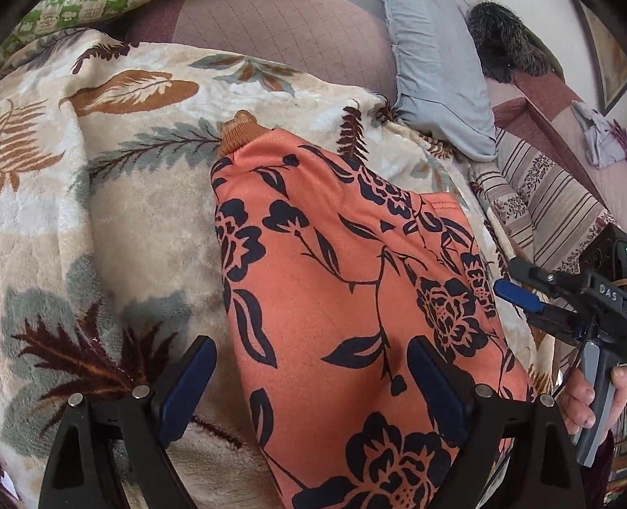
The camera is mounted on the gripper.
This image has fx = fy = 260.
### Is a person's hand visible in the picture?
Yes, part of a hand shows at the right edge.

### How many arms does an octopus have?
Eight

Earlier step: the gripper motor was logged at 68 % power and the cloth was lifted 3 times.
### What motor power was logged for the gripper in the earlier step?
68 %

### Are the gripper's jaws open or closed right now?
Open

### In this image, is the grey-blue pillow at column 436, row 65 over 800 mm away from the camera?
Nope

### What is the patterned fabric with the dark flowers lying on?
A cream blanket with a leaf print

